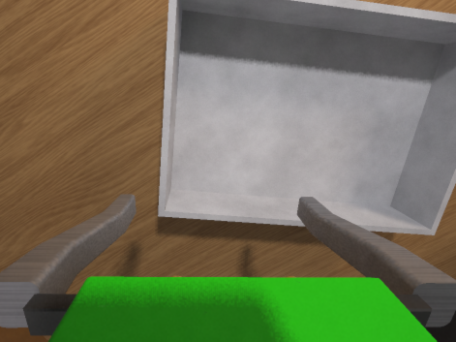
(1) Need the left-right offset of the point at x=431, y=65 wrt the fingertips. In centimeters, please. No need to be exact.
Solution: For the point at x=431, y=65: 21 cm to the right.
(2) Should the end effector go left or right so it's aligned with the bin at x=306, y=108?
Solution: Hmm, right.
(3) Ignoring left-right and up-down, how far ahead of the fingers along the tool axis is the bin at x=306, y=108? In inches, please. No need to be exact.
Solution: Looks like 4 in.
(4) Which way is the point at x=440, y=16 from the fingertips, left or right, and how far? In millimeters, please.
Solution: About 166 mm to the right.
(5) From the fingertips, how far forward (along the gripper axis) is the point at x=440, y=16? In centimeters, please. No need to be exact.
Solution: About 6 cm.
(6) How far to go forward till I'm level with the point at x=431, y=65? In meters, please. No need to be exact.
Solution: 0.11 m.
